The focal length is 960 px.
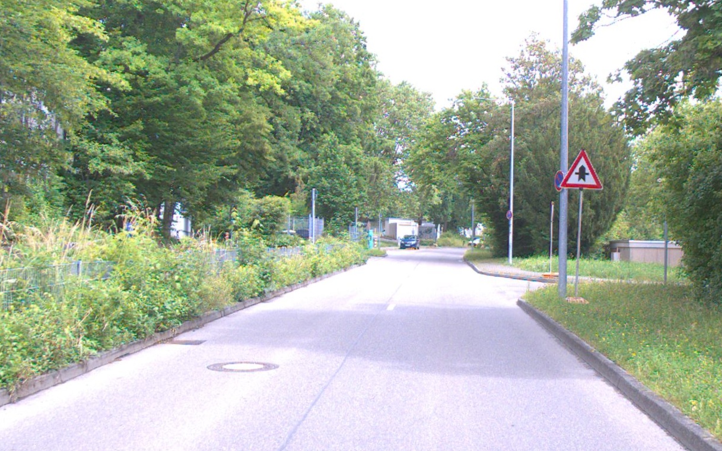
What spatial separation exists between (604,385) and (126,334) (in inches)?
227

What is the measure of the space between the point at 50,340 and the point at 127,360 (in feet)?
5.55

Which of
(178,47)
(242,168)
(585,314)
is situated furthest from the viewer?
(242,168)

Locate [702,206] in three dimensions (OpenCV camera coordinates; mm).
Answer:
(7101, -369, 19438)

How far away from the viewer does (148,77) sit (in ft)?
113

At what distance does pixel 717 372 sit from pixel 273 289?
1276cm

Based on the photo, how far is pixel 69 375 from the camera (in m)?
9.78

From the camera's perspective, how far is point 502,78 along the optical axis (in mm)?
57943

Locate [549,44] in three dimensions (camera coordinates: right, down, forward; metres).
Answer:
(11.76, -10.80, 59.12)

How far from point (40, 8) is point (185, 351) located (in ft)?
43.3

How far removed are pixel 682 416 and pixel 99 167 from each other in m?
27.6

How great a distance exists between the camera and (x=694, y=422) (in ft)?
23.1

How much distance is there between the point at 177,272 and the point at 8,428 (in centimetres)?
724

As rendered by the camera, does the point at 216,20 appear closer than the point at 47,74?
No

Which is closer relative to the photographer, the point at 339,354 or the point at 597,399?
the point at 597,399

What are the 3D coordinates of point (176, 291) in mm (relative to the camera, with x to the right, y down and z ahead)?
(-2638, 903, 14082)

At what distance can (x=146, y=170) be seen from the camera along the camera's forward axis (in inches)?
1336

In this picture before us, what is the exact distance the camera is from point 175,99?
3519 cm

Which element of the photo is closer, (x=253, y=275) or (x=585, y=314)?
(x=585, y=314)

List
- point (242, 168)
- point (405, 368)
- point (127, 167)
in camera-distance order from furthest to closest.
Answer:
point (242, 168), point (127, 167), point (405, 368)

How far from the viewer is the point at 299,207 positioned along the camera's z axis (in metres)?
75.0

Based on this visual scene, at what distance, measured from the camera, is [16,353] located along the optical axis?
8804 millimetres

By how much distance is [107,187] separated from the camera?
108 feet
